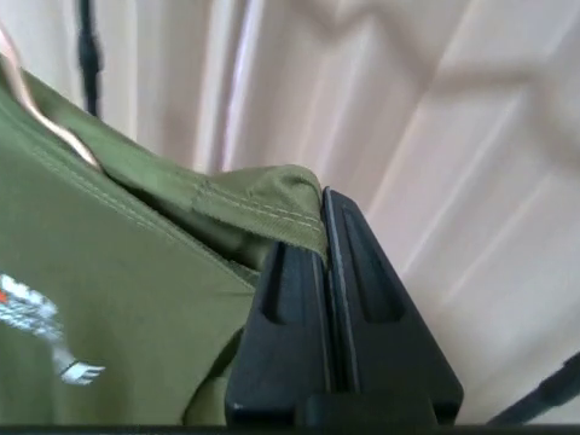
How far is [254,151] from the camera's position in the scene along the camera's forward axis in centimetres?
68.9

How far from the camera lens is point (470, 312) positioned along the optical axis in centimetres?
64.4

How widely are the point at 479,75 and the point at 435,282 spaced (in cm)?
33.4

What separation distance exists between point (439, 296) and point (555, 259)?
0.186 metres

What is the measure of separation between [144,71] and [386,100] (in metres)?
0.403

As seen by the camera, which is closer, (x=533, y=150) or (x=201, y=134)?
(x=533, y=150)

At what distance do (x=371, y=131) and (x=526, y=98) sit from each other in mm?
196

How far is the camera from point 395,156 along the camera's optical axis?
578mm

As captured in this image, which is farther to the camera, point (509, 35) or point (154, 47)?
point (154, 47)

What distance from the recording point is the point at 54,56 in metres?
0.736

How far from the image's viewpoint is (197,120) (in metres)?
0.691

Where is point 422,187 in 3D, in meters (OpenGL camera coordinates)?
(0.199, 0.044, -0.590)

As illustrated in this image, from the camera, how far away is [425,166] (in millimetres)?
568

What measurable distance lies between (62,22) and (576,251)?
0.882m

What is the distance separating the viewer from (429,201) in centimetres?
59.5

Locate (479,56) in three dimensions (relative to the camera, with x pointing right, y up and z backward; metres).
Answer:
(0.223, 0.190, -0.460)

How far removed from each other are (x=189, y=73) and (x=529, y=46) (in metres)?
0.465

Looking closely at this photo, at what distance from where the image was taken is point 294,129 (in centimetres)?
63.0

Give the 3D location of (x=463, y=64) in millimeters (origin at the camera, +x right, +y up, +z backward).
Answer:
(210, 185, -472)

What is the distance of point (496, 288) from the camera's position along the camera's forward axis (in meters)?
0.602
